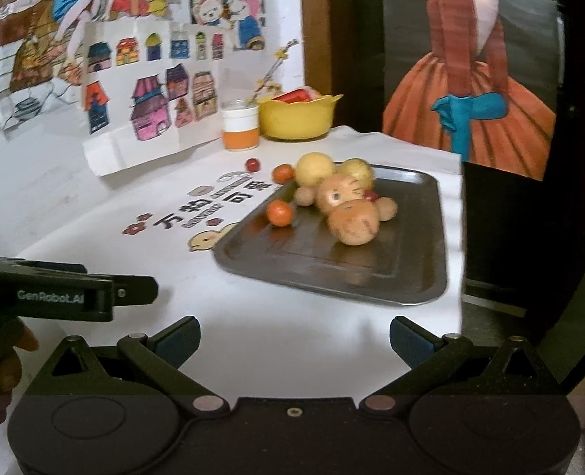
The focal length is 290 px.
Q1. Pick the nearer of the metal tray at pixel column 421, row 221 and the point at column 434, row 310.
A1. Weighing the metal tray at pixel column 421, row 221 against the point at column 434, row 310 for camera distance, the nearer is the point at column 434, row 310.

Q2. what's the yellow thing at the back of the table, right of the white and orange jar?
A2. a yellow bowl

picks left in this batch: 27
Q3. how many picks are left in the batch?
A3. There are 27 picks left in the batch.

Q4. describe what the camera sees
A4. A black gripper is over a white table with a dark tray of round fruit-like items, a yellow bowl and a jar behind it, and colorful house drawings on the left.

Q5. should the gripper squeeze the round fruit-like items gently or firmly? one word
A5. Gently

